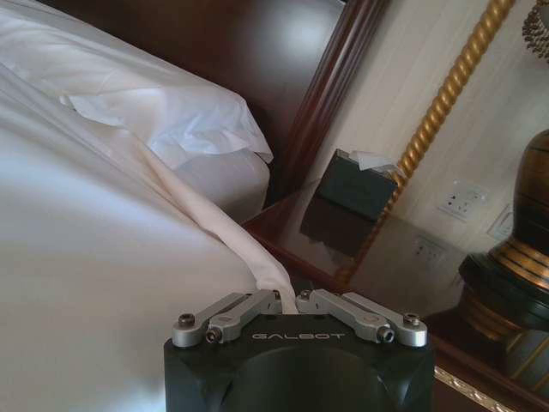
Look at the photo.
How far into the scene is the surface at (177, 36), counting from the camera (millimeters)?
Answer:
Somewhere near 916 millimeters.
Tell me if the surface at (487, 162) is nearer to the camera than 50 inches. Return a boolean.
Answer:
true
